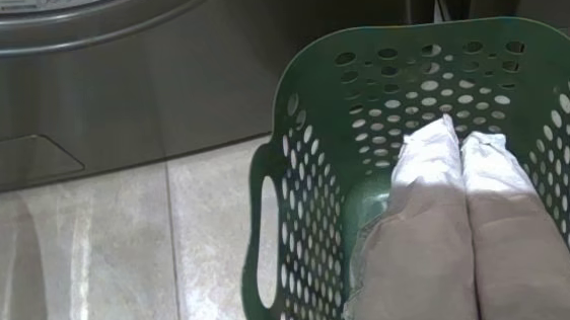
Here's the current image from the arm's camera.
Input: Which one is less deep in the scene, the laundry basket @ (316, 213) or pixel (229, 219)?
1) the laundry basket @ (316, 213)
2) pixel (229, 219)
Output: 1) the laundry basket @ (316, 213)
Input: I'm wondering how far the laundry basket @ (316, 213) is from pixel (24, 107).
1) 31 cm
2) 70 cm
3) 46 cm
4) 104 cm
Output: 1) 31 cm
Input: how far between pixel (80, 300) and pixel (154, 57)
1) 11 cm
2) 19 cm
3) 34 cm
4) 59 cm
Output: 3) 34 cm
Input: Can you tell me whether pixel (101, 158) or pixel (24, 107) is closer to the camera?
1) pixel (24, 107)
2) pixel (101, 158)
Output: 1) pixel (24, 107)
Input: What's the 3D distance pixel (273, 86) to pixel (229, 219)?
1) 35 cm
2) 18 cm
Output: 2) 18 cm
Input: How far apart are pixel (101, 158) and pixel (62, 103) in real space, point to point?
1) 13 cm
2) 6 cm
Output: 1) 13 cm
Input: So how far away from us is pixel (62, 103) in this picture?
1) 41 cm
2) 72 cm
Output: 2) 72 cm
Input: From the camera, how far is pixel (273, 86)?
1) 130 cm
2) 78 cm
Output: 2) 78 cm
